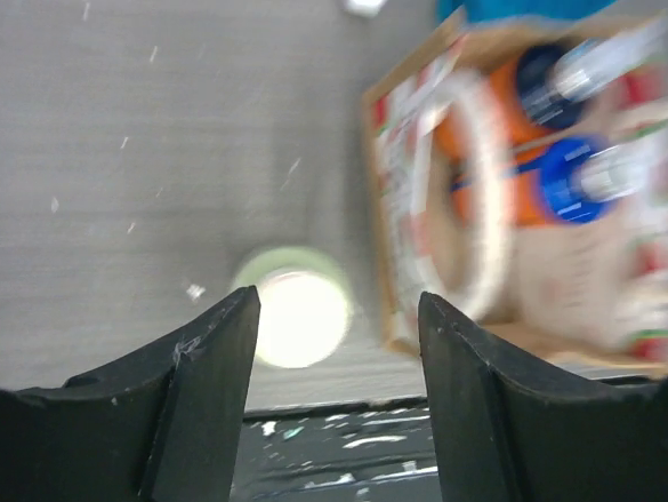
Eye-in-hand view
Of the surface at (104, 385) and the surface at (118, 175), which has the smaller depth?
the surface at (104, 385)
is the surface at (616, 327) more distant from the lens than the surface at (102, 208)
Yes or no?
no
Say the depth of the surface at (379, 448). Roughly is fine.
0.39 metres
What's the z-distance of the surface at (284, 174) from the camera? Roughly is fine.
0.37 metres
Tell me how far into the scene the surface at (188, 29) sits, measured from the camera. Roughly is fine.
0.35 metres
